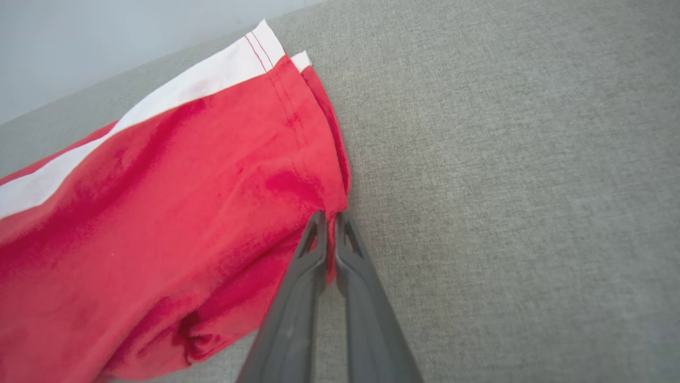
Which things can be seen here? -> There is a red and white piece of fabric, a grey textured surface, a pale background area and two gripper fingers.
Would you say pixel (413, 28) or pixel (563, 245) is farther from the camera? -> Pixel (413, 28) is deeper.
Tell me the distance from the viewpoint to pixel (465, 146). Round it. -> Looks like 5 inches.
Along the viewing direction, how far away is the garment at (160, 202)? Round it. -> I'd say 6 inches.
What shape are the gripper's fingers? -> They are long and narrow, tapering towards their tips.
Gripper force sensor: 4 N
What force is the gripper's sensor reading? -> The gripper's force sensor reads 4 N.
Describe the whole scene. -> A piece of red fabric with a white stripe lies on a grey, woven-looking surface, with a pale area behind it at the top left. Two dark gripper fingers reach up from the bottom of the view, with their tips at the fabric's edge.
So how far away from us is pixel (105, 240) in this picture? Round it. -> About 6 inches from the camera.
